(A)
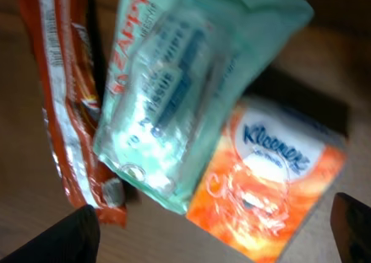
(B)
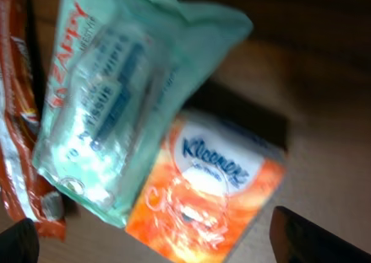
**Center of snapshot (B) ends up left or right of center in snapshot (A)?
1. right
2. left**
1.

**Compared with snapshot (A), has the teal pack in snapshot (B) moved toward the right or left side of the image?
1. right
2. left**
2.

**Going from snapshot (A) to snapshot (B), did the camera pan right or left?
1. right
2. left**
1.

